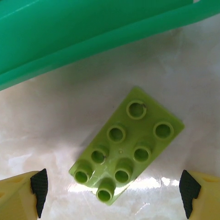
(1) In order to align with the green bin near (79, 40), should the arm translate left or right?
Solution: Left, I think.
